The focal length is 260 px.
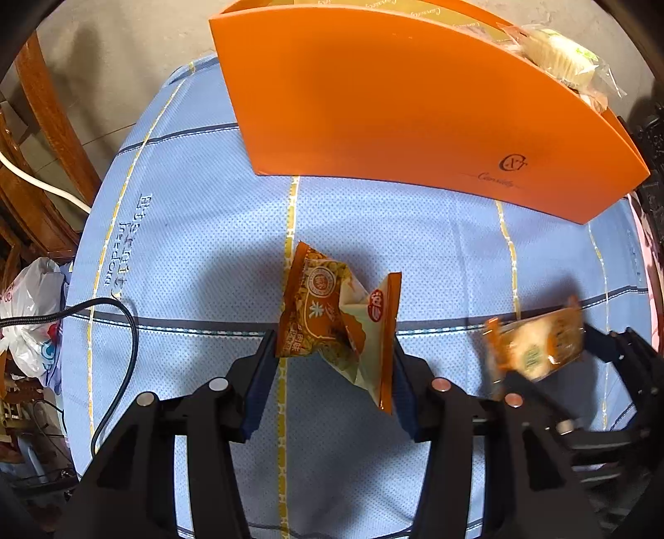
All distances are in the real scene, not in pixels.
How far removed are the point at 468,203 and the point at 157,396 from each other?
21.1cm

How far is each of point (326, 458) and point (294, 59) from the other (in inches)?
7.72

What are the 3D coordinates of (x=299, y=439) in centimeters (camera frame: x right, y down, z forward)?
(-1.5, 9.1, 11.7)

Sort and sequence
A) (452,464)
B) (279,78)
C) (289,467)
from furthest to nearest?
(289,467), (279,78), (452,464)

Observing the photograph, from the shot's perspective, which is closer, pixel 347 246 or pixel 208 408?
pixel 208 408

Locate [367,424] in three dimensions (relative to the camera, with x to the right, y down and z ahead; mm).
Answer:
(22, 83, 120)

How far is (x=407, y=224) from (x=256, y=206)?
0.097 metres

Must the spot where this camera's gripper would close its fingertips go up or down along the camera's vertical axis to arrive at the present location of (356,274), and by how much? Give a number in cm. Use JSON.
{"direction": "up", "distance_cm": 3.4}

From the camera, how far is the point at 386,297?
9.5cm

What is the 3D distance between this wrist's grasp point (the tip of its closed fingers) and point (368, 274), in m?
0.044

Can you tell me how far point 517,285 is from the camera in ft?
0.477

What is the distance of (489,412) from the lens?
0.063 meters

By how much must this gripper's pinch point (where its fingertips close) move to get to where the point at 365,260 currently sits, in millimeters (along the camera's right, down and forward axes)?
(22, -42, 17)

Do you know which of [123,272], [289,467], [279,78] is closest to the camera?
[279,78]

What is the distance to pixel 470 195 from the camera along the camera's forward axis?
16.4cm

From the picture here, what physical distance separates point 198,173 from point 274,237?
8.6 cm

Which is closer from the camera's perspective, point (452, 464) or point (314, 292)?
point (452, 464)

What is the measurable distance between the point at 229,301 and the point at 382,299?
0.088 meters

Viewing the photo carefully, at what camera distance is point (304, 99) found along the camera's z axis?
0.332 feet

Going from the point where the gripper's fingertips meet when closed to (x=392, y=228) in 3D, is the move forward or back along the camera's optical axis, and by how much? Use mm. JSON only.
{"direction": "forward", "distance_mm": 24}

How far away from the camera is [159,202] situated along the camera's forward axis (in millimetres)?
159

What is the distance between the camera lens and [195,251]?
5.81 inches

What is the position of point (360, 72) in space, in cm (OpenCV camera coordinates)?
(1.4, -8.6, 8.5)

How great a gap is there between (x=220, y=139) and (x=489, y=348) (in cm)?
23.9

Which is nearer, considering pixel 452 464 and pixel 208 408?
pixel 452 464

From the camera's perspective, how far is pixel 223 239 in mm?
150

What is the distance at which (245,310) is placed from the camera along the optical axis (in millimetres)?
138
